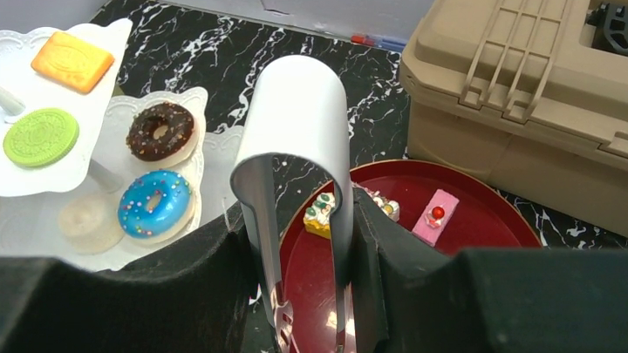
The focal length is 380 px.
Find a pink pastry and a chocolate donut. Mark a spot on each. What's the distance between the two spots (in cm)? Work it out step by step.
Pink pastry: at (432, 223), depth ≈ 42.0 cm
Chocolate donut: at (154, 146), depth ≈ 35.8 cm
Difference across the image ≈ 29.3 cm
Depth difference = 42.0 - 35.8 = 6.2 cm
Distance = √(difference across the image² + depth difference²) = √(29.3² + 6.2²) = 29.9 cm
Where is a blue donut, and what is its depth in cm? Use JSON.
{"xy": [162, 184], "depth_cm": 33.7}
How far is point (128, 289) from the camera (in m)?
0.045
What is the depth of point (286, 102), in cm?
6.7
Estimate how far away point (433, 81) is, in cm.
34.2
